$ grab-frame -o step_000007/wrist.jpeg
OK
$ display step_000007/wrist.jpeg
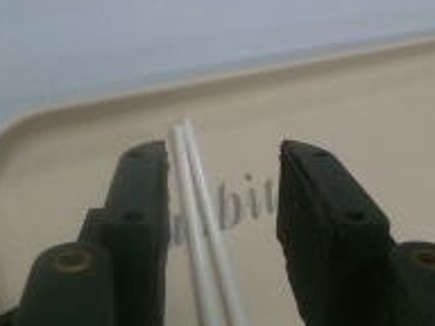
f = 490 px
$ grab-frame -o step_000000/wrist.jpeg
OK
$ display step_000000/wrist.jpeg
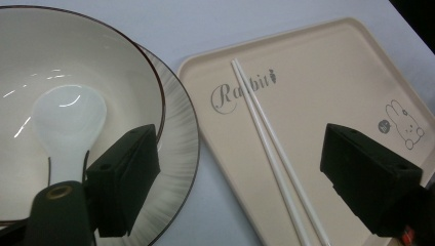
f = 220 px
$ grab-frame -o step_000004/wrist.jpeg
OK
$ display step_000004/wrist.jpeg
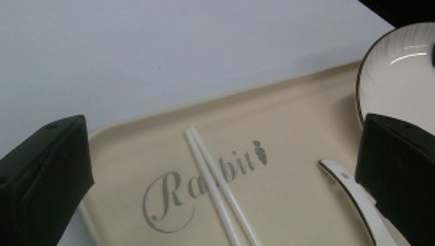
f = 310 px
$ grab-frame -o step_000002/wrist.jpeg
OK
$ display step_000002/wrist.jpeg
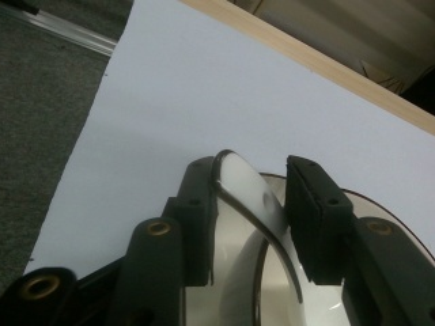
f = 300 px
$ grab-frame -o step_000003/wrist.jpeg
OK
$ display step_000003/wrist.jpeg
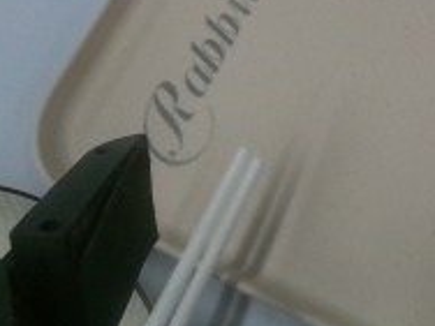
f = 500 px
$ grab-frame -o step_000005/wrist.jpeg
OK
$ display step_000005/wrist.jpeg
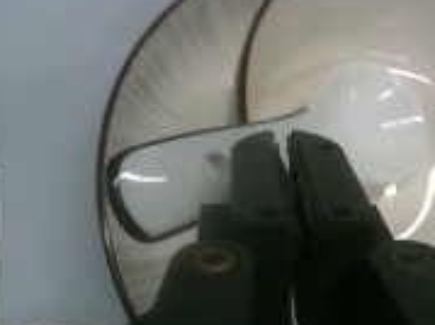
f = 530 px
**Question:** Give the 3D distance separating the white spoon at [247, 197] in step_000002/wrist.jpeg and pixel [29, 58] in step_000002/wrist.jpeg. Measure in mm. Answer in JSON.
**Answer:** {"estimate_mm": 1035}

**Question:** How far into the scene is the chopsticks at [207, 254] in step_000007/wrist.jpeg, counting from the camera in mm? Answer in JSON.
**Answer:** {"estimate_mm": 177}

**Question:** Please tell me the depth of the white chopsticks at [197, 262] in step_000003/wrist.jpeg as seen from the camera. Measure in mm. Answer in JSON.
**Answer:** {"estimate_mm": 182}

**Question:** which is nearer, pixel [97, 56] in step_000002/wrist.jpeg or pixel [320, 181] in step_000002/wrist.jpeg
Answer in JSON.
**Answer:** {"estimate": "pixel [320, 181] in step_000002/wrist.jpeg"}

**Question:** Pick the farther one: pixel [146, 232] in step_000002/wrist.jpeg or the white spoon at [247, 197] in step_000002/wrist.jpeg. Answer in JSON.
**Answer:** {"estimate": "white spoon at [247, 197] in step_000002/wrist.jpeg"}

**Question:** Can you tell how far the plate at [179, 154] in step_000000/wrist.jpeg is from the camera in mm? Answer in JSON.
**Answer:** {"estimate_mm": 177}

